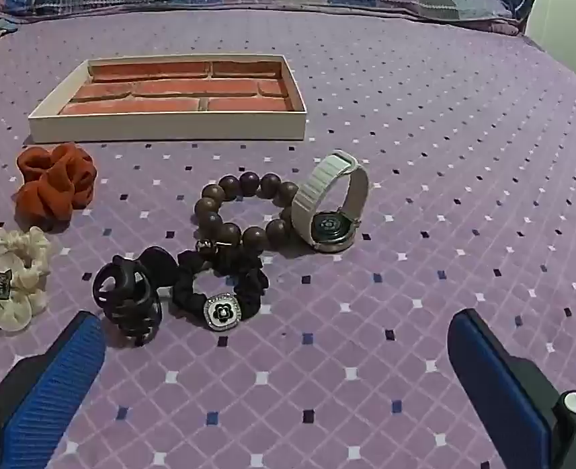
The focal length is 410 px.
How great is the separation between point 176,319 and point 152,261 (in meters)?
0.04

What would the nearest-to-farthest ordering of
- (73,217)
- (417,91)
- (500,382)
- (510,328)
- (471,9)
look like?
(500,382), (510,328), (73,217), (417,91), (471,9)

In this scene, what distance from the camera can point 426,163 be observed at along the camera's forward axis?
451 mm

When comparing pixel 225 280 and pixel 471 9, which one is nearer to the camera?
pixel 225 280

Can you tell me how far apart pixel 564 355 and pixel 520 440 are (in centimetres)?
24.6

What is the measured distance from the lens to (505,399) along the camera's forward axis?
3.07 inches

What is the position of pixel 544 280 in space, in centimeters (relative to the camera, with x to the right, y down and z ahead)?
(21.9, 4.3, 30.6)

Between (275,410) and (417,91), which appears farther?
(417,91)

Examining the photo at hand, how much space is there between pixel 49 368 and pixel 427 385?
22.3 centimetres

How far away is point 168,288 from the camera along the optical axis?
0.921ft

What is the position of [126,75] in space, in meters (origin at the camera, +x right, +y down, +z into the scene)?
(-0.264, -0.256, 0.604)

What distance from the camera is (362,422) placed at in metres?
0.22

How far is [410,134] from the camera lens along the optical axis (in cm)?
51.4

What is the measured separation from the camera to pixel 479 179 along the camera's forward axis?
1.423 ft

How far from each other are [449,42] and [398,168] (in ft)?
2.61

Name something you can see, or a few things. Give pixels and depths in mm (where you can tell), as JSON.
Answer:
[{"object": "brown bead bracelet", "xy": [248, 212]}, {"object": "black scrunchie", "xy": [219, 291], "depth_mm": 282}, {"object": "white-strap watch", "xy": [333, 201]}]

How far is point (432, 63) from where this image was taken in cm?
79.4

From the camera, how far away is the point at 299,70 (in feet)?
2.21
